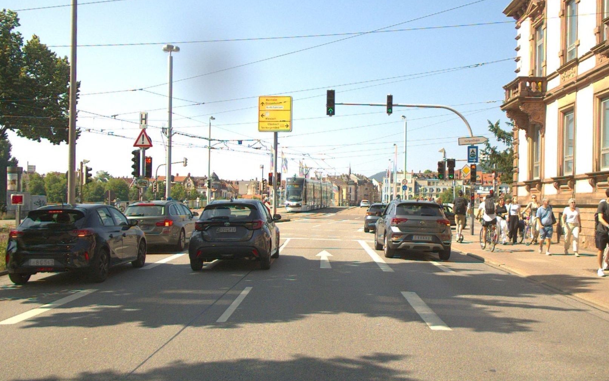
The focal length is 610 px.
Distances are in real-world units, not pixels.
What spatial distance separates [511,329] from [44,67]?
40154 millimetres

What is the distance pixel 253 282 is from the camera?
11.1 metres

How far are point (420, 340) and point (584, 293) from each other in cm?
529

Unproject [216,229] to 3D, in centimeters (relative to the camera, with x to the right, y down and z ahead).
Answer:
(-182, 78, 1261)

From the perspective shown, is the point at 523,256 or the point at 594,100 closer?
the point at 523,256

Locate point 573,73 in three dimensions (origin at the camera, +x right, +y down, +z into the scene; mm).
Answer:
(9728, -4027, 21756)

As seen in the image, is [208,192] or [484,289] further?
[208,192]

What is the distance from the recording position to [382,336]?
22.3 feet

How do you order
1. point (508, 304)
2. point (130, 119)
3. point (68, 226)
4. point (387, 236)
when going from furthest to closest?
point (130, 119)
point (387, 236)
point (68, 226)
point (508, 304)

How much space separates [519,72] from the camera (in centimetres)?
2797

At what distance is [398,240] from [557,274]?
4.25 metres

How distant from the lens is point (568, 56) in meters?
22.8

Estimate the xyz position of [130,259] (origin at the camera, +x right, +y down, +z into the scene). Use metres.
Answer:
(-3.78, 1.43, 13.37)

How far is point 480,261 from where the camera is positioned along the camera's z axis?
1603cm

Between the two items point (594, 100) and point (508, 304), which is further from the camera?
point (594, 100)

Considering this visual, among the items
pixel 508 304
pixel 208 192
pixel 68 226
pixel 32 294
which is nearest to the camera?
pixel 508 304

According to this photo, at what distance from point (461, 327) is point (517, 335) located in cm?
67

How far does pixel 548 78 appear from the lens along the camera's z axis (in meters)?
24.2

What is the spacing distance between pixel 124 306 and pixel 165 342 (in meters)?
2.54

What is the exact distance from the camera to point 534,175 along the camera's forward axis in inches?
1022

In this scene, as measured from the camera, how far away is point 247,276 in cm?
1190

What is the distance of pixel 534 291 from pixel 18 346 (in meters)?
8.29

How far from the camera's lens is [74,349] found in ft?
21.0
